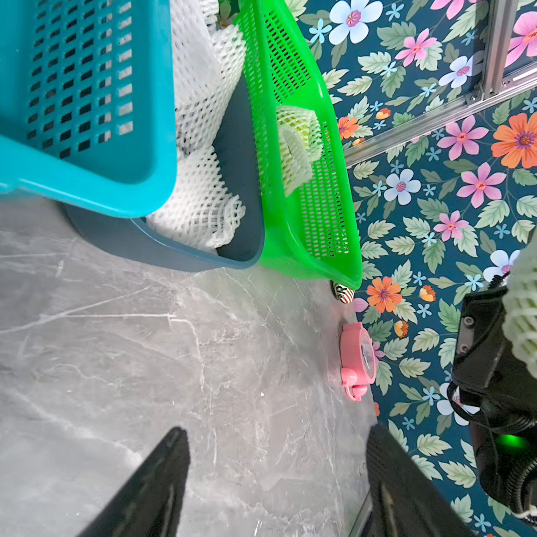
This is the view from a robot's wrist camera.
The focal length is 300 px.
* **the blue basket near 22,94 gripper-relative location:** left by 0.161 meters, up by 0.096 meters, forward by 0.149 meters
